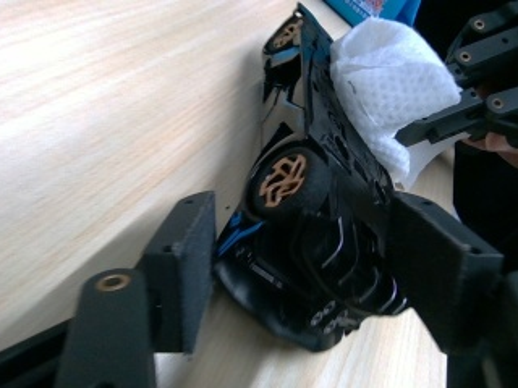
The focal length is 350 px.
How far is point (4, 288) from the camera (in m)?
0.080
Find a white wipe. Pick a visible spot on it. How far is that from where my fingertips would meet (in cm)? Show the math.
Where the fingertips would meet: at (301, 217), depth ≈ 11.4 cm
White wipe: at (394, 84), depth ≈ 13.3 cm
Ahead = object depth - fingertip depth = 13.3 - 11.4 = 1.9 cm
Right of the fingertips ≈ 3.7 cm
Down from the fingertips ≈ -4.9 cm
Distance = √(ahead² + right² + down²) = √(1.9² + 3.7² + (-4.9)²) = 6.4 cm
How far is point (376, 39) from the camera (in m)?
0.139
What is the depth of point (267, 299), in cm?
9.1
